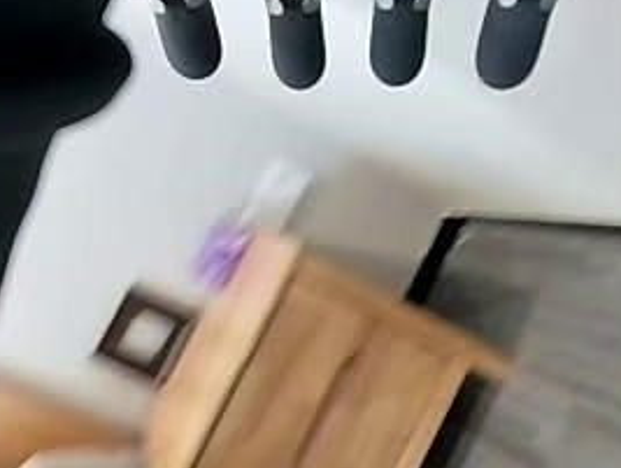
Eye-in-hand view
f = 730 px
sensor-to-point (122, 247) distance: 50.4 in
camera-to-point (175, 459) distance: 40.5 in
camera depth of point (122, 252): 50.4 in
depth of point (566, 438): 38.7 in
